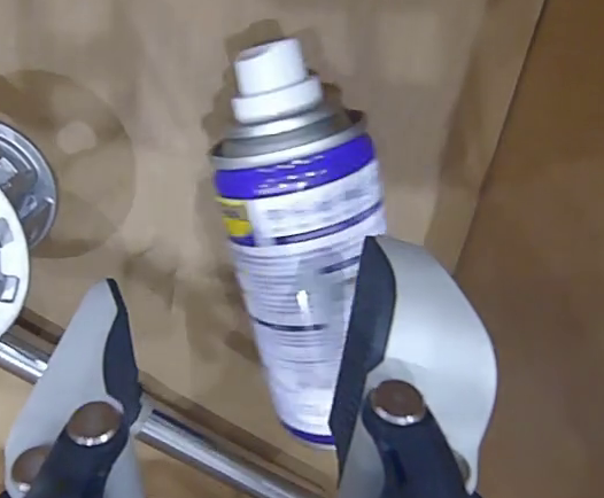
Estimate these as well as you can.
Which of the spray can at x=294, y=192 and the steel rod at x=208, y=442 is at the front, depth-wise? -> spray can
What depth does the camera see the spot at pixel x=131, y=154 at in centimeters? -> 16.8
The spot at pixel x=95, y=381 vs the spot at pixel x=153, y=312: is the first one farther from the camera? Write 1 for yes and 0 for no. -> 0
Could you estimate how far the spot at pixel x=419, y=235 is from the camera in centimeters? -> 19.4
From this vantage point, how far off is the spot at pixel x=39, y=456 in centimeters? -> 8.0
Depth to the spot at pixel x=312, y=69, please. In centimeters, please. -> 16.7
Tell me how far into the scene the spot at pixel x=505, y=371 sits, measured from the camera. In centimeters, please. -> 17.0
